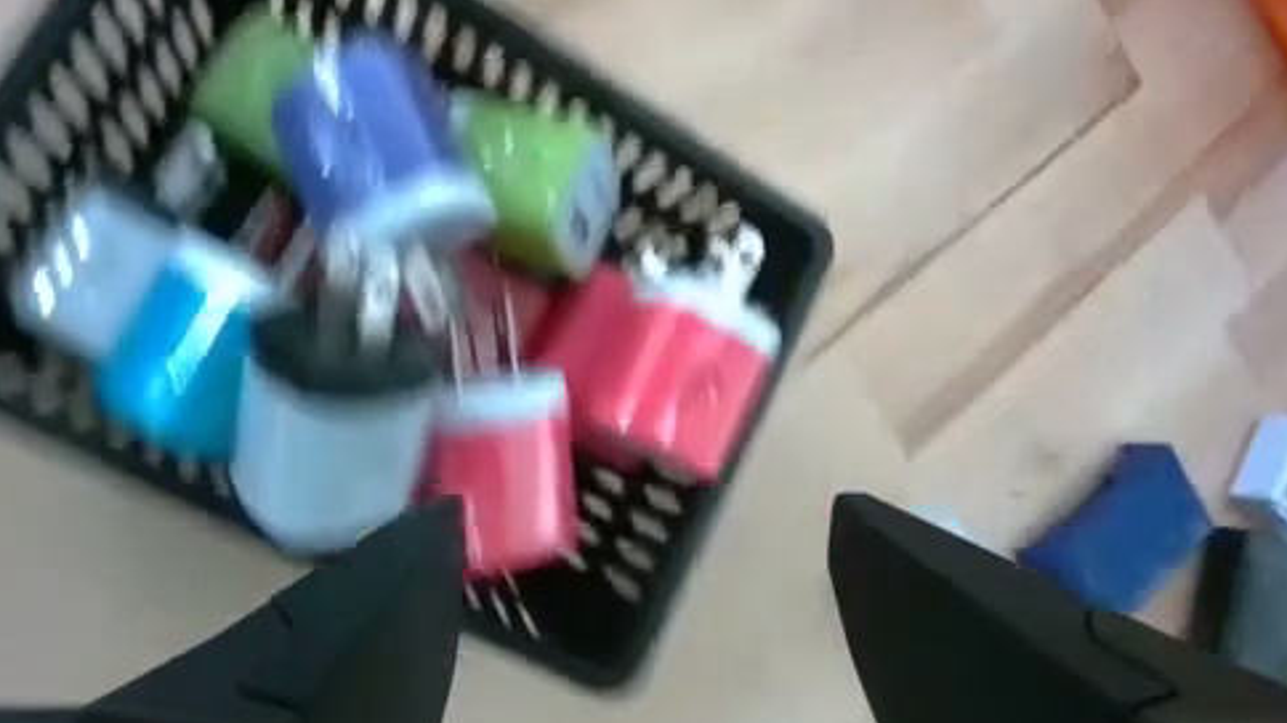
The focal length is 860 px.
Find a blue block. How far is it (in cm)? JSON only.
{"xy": [1128, 538], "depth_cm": 26.4}
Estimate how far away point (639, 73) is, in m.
0.24
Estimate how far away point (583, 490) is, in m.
0.19
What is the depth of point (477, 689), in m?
0.22
